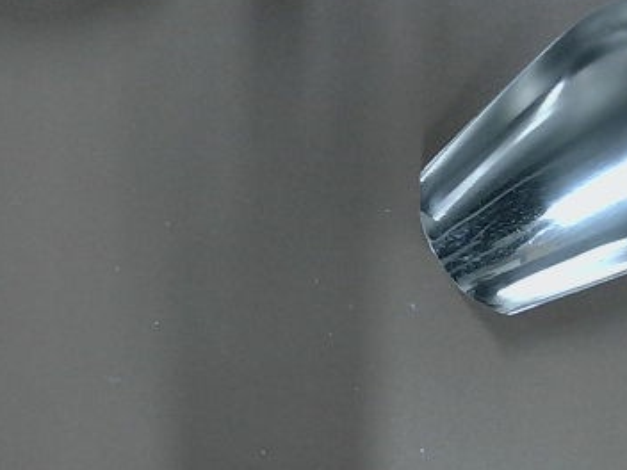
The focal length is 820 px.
I need to know: is the spot at pixel (269, 301) over 20 centimetres from the camera? (Y/N)
=> Y
What distance separates the spot at pixel (563, 381) from the camera? Use cm.
=> About 33.7 centimetres
Does the spot at pixel (533, 34) fall at a range of less than 45 centimetres from the camera? (Y/N)
=> Y
depth from camera for the spot at pixel (259, 353)
Use cm.
=> About 36.4 centimetres
